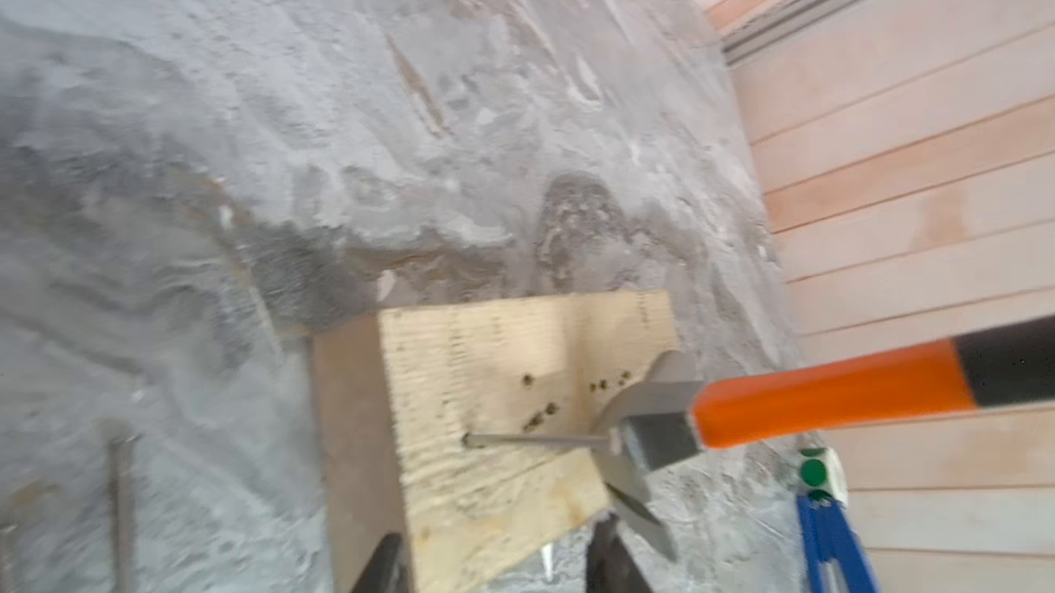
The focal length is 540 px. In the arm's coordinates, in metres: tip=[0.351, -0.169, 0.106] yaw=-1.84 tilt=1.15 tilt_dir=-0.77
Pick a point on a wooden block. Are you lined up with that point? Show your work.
Wooden block: pixel (424, 376)
Going straight down, the gripper lands at: (265, 541)
Error right in the image ~ 0.021 m
Error up in the image ~ 0.040 m
Image right, in the arm's axes = (cos(yaw), sin(yaw)) = (cos(-1.84), sin(-1.84)) = (-0.266, -0.964)
Image up, in the arm's axes = (-sin(yaw), cos(yaw)) = (0.964, -0.266)
Move = error right * image right + error up * image up = 0.021 * (-0.266, -0.964) + 0.040 * (0.964, -0.266) = (0.033, -0.031) m
Target = tip + move = (0.351, -0.169) + (0.033, -0.031) = (0.384, -0.200) m
Distance to move = sqrt(0.033**2 + (-0.031)**2) = 0.045 m
Lined up (within 0.02 m)? 0.045 >= 0.02, so no
